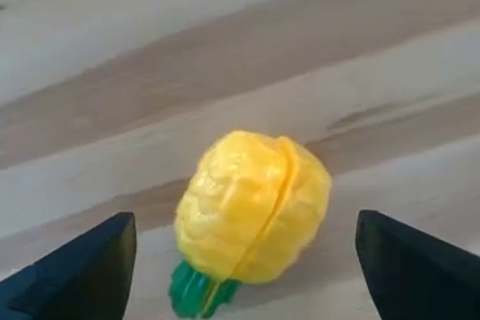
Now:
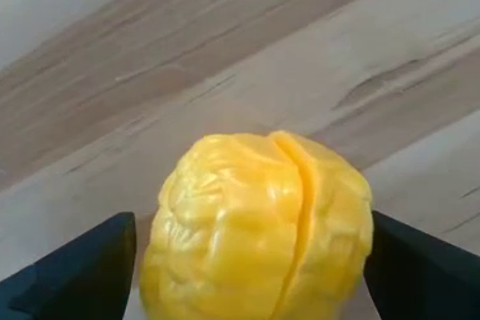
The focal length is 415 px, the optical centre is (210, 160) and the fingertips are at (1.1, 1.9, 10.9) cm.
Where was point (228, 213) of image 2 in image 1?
[240, 177]
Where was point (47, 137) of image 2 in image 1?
[132, 111]
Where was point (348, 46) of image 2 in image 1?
[344, 88]
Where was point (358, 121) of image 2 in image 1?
[342, 140]
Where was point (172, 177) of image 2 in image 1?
[210, 151]
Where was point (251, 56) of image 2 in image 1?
[276, 83]
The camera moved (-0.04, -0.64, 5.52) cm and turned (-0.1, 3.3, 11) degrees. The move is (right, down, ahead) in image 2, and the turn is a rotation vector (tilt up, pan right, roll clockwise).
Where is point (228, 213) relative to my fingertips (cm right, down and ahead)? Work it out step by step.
Same point in image 1: (240, 177)
Lens distortion: small
Corrected for the turn = (240, 177) rotated by (0.1, -3.3, -11) degrees = (219, 172)
Shift in y = 172 - 213 = -41 px
Pixels from centre = 172 - 160 = 12 px
Depth = (focal length · move down - pixels from centre · move ahead) / shift = (415 · (-0.64) - 12 · 5.52) / (-41) = (-265.6 - 66.24) / (-41) = -331.84 / (-41) = 8.1 cm
Right of the camera = (x - centre x) · depth / focal length = (228 - 210) · 8.1 / 415 = 0.4 cm
Down from the camera = (y - centre y) · depth / focal length = (213 - 160) · 8.1 / 415 = 1.0 cm
Offset = (right, down, depth) - fingertips = (0.4, 1.0, 8.1) - (1.1, 1.9, 10.9) = (-0.7, -0.9, -2.8) cm
Would the fingertips close on that exact spot? maybe
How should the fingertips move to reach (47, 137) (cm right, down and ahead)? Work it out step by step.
Same point in image 1: (132, 111)
Lens distortion: small
Corrected for the turn = (132, 111) rotated by (0.1, -3.3, -11) degrees = (99, 128)
Shift in x = 99 - 47 = 52 px
Pixels from centre = 99 - 210 = -111 px
Depth = (focal length · move right - pixels from centre · move ahead) / shift = (415 · (-0.04) - (-111) · 5.52) / 52 = (-16.6 - (-612.72)) / 52 = 596.12 / 52 = 11.5 cm
Right of the camera = (x - centre x) · depth / focal length = (47 - 210) · 11.5 / 415 = -4.5 cm
Down from the camera = (y - centre y) · depth / focal length = (137 - 160) · 11.5 / 415 = -0.6 cm
Offset = (right, down, depth) - fingertips = (-4.5, -0.6, 11.5) - (1.1, 1.9, 10.9) = (-5.6, -2.5, 0.6) cm
Would the fingertips close on that exact spot? no
